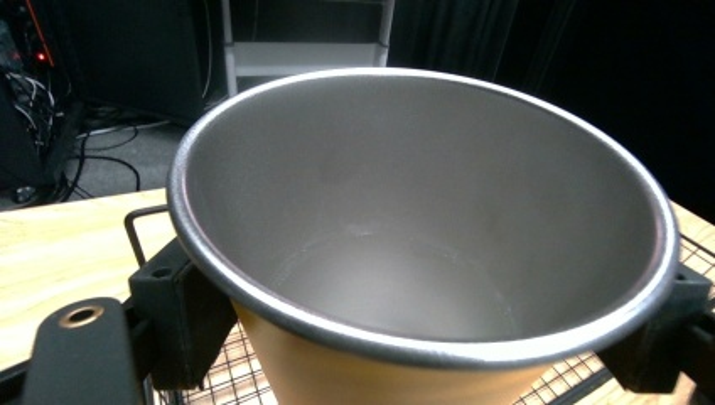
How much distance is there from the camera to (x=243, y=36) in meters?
1.536

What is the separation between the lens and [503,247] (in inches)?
4.09

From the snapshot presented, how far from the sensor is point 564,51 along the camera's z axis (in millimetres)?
1344

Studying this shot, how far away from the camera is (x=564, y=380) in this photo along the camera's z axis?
0.260 meters

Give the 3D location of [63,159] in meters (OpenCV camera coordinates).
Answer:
(-1.007, -0.149, 1.241)

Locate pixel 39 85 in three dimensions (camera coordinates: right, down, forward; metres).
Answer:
(-1.102, -0.408, 1.259)

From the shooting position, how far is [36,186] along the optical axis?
1.133 metres

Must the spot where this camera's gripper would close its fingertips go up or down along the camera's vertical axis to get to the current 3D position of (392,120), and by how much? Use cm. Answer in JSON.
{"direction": "up", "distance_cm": 3.2}

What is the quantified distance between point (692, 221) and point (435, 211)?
50.6cm

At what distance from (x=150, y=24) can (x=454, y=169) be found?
1.494 meters

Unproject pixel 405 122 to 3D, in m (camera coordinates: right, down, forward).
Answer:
(0.015, -0.025, 0.112)

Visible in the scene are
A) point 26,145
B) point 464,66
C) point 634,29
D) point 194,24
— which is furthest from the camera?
point 464,66

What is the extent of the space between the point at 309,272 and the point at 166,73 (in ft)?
4.922

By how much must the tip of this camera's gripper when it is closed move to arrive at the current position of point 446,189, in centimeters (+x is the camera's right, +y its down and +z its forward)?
(1.9, -1.2, 0.4)

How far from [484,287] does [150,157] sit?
159.2cm

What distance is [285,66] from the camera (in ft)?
5.343

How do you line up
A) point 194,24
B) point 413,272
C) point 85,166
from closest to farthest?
point 413,272
point 194,24
point 85,166

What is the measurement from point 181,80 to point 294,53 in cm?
50.7

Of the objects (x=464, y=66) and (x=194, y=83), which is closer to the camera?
(x=194, y=83)

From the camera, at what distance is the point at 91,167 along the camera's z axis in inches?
53.06

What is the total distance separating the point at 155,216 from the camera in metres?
0.339

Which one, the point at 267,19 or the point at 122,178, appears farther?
the point at 267,19

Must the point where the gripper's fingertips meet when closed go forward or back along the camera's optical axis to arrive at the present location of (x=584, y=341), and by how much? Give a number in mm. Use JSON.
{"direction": "back", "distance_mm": 69}

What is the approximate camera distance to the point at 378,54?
1798 mm

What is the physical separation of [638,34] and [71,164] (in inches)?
77.83

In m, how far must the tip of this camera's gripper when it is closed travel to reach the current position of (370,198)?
0.015
